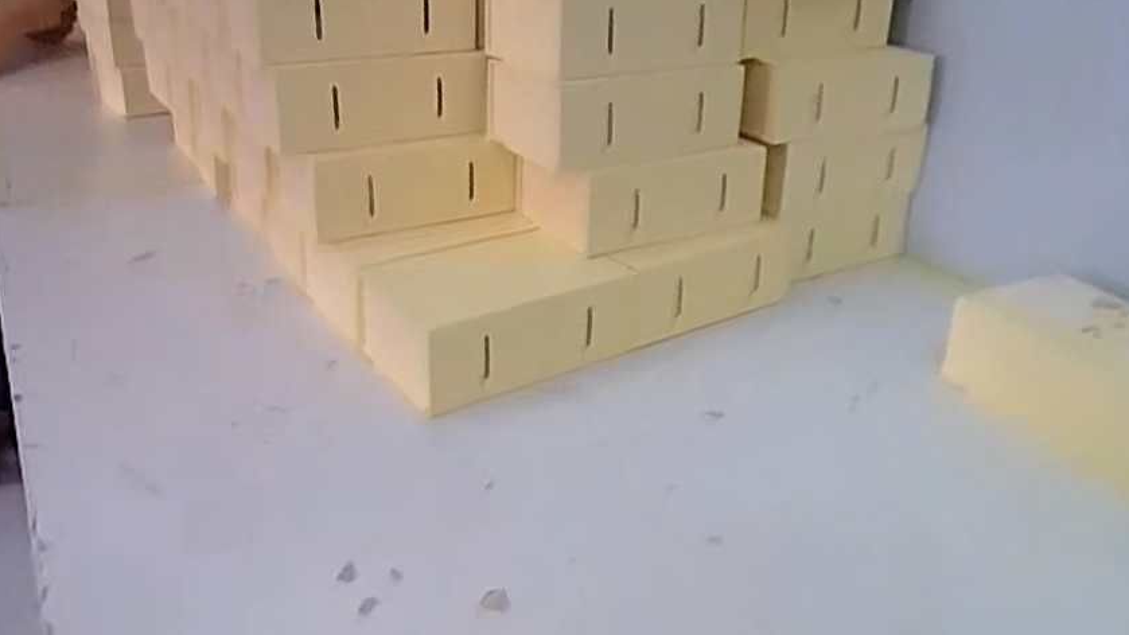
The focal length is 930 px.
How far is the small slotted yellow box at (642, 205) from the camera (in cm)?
71.2
